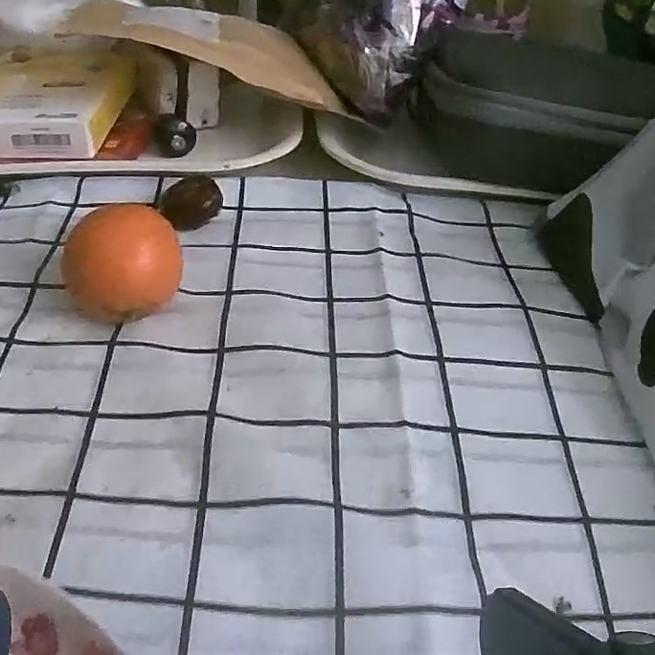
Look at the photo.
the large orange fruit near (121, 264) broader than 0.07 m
Nope
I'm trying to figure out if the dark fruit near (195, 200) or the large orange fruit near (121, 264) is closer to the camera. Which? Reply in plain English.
Should be the large orange fruit.
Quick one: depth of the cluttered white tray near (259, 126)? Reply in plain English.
Somewhere near 0.436 m.
